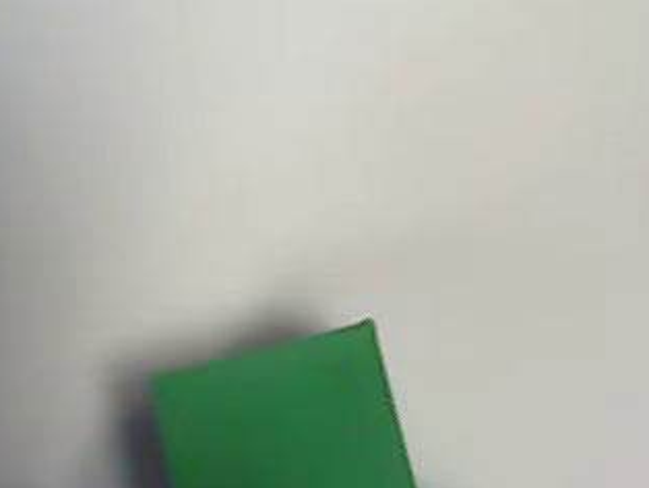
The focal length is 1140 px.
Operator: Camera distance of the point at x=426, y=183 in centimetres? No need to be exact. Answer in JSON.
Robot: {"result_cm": 12}
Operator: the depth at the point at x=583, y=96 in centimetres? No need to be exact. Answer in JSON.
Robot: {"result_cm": 13}
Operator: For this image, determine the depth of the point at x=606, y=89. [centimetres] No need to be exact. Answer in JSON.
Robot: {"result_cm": 13}
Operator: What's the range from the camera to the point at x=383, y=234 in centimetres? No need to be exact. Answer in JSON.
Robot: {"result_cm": 12}
